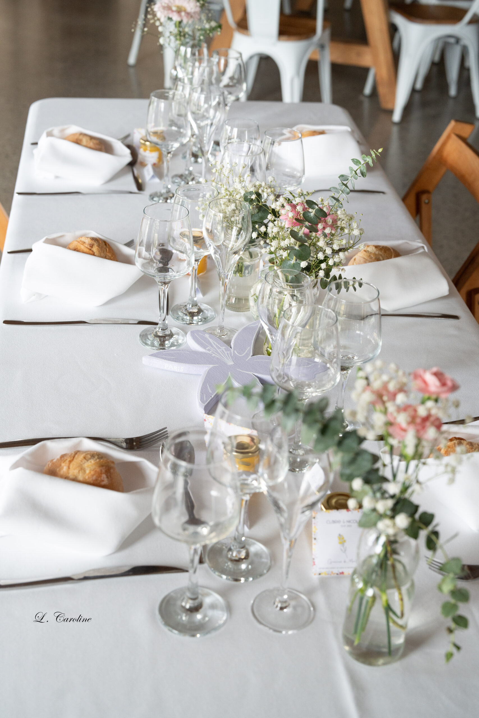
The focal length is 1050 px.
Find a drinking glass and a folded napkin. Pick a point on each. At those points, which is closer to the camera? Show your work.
Drinking glass: at (194, 520), depth: about 85.9 cm
Folded napkin: at (76, 271), depth: about 134.1 cm
Depths: 85.9 < 134.1
Answer: drinking glass
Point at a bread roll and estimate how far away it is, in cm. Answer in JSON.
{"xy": [86, 469], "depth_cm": 100.3}
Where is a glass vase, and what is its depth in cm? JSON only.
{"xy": [380, 597], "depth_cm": 86.6}
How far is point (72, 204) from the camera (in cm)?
159.4
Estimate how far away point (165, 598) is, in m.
0.93
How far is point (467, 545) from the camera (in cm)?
100.6
